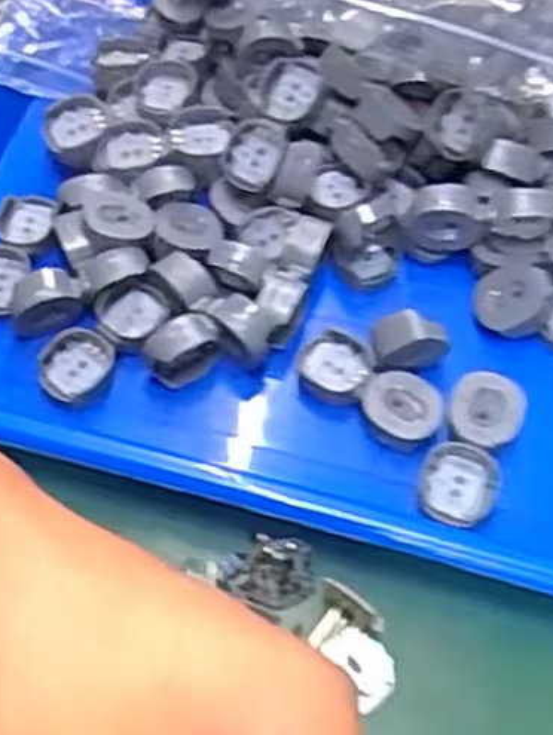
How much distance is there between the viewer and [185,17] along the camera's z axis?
45.1cm

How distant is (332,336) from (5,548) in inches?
8.05

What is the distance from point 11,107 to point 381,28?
17.0 centimetres

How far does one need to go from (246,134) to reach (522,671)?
0.225 m

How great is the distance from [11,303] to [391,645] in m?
0.188

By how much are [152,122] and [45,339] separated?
104mm

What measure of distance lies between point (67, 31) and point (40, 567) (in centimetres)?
32.3

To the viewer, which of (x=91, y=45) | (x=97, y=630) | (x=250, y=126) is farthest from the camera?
(x=91, y=45)

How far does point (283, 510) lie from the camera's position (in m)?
0.353

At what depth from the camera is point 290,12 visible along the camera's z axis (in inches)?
14.91

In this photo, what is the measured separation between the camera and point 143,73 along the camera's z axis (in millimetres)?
438

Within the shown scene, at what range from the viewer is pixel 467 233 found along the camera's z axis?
0.415 m

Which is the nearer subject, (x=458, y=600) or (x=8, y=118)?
(x=458, y=600)

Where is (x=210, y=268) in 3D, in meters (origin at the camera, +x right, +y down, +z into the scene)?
(-0.026, -0.039, 0.401)

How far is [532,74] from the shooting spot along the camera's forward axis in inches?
15.34

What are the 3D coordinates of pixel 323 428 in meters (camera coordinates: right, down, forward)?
(0.018, 0.023, 0.399)

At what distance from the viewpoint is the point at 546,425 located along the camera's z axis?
0.423 meters

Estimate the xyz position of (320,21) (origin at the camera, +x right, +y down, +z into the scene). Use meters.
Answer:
(0.017, -0.134, 0.390)

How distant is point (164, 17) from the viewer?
45.7 centimetres

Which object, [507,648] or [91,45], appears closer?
[507,648]

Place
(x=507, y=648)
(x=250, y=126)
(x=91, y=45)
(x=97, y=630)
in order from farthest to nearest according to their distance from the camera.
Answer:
(x=91, y=45)
(x=250, y=126)
(x=507, y=648)
(x=97, y=630)

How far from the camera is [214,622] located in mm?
217
